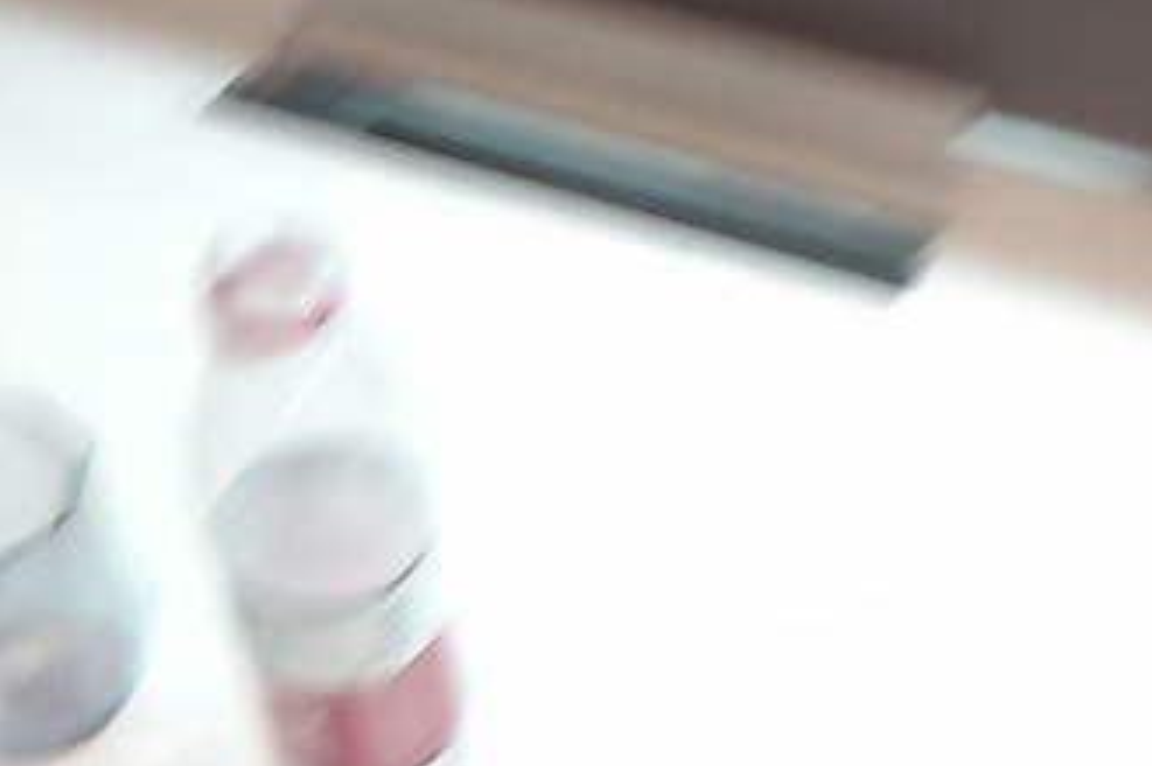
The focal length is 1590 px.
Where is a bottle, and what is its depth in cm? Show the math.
Pixel: (313, 480)
Endpoints: (223, 561), (430, 509)
Size in pixels = √((430 − 223)² + (561 − 509)²) = 213 px
True size ≈ 5.5 cm
Distance from the camera = focal length × true size ÷ size in pixels = 1590 × 5.5 ÷ 213 = 41.1 cm
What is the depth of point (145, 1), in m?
0.902
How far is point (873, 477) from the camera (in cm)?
66.5
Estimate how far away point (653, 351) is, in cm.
71.5
